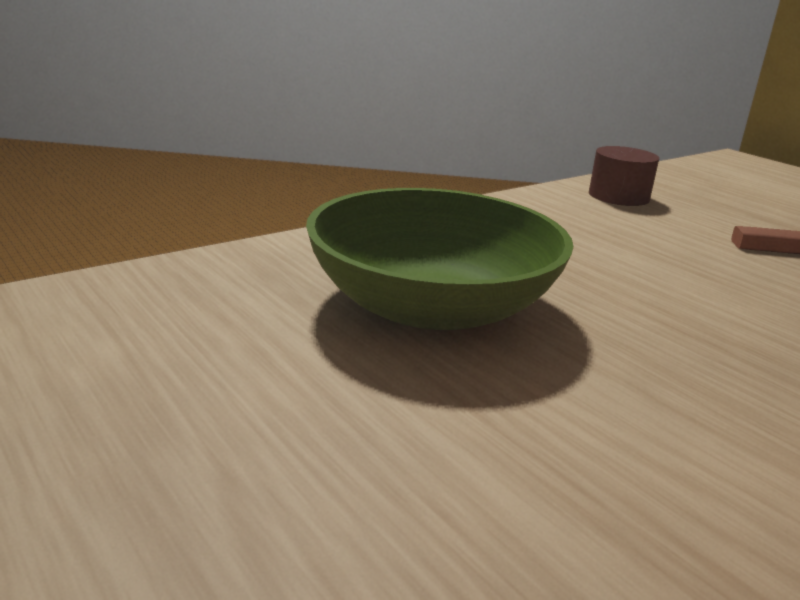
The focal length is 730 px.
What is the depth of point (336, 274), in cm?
23.7
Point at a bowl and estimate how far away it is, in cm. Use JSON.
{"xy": [438, 251], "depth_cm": 29.9}
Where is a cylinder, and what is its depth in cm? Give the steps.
Pixel: (623, 175)
Endpoints: (592, 170), (653, 181)
Size in the image = √((653 − 592)² + (181 − 170)²) = 62 px
Real size ≈ 3.3 cm
Distance from the camera = focal length × real size / size in the image = 730 × 3.3 / 62 = 38.9 cm
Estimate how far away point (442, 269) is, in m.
0.293
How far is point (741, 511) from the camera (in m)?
0.180
